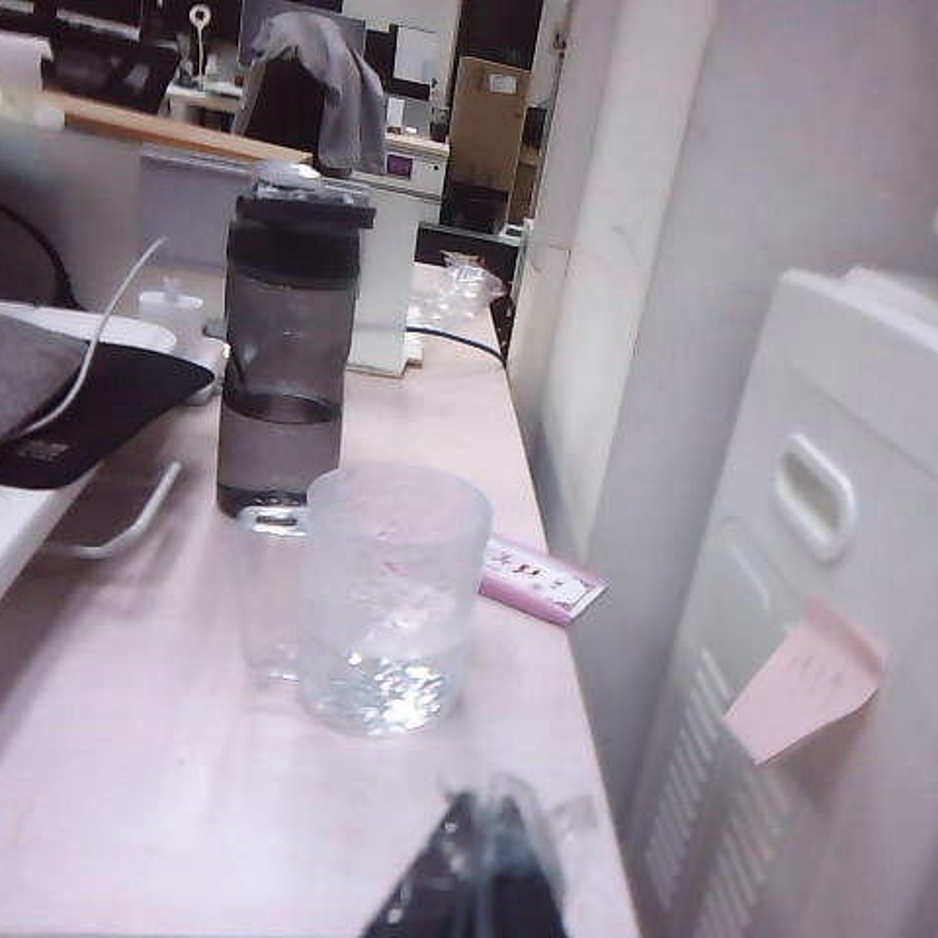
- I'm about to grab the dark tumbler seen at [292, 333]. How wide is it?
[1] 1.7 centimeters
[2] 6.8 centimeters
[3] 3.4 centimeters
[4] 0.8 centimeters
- 2
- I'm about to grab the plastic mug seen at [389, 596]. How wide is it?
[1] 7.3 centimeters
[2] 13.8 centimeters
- 1
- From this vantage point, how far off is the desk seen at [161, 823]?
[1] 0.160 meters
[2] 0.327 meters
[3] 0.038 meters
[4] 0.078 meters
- 2
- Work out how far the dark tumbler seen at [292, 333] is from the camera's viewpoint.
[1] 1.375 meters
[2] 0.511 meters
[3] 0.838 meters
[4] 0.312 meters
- 2
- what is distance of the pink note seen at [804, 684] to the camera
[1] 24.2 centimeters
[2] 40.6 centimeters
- 2
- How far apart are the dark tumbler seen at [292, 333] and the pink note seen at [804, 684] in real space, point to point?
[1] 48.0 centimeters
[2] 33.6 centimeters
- 2
